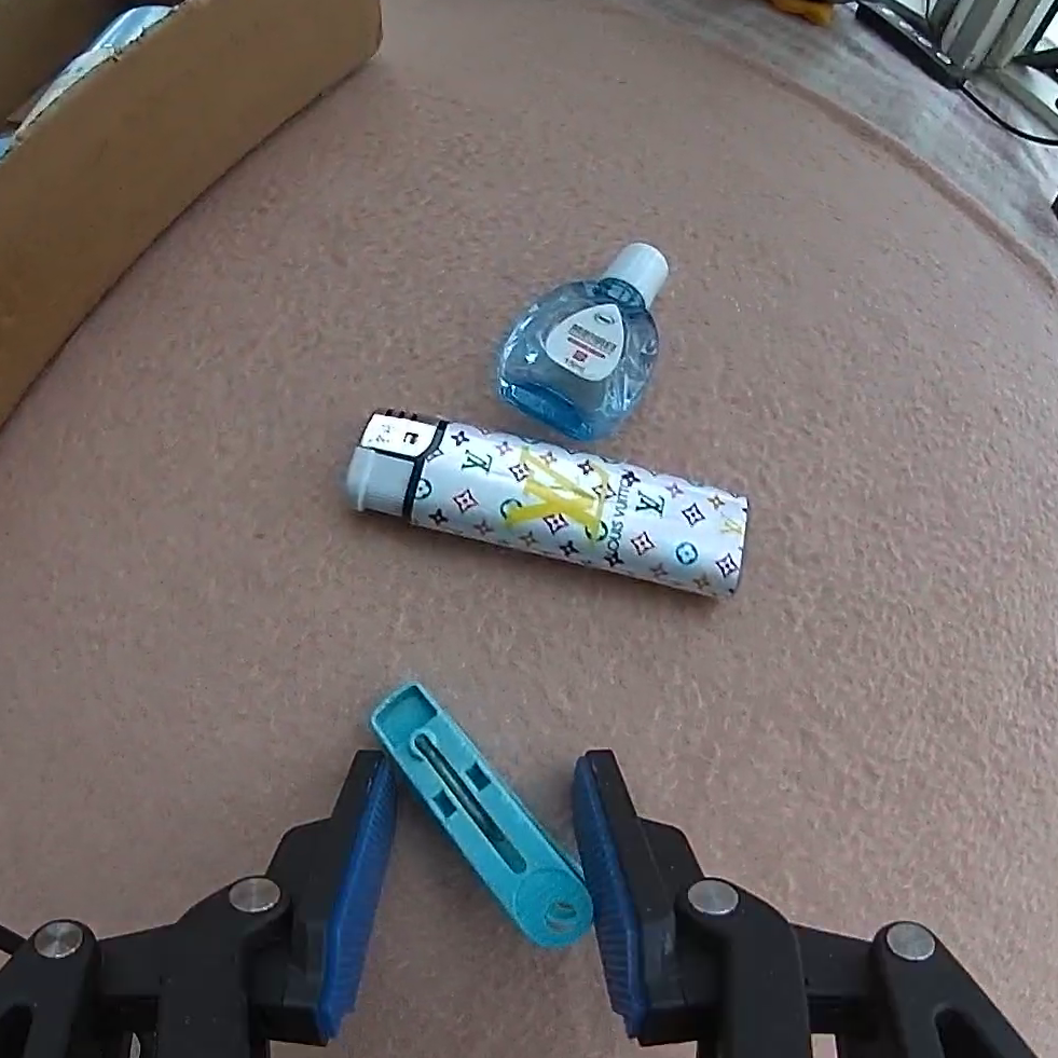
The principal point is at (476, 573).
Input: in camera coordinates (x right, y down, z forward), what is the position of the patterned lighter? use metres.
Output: (0.013, -0.017, 0.128)
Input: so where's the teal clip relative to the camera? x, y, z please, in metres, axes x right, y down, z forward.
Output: (-0.001, 0.040, 0.108)
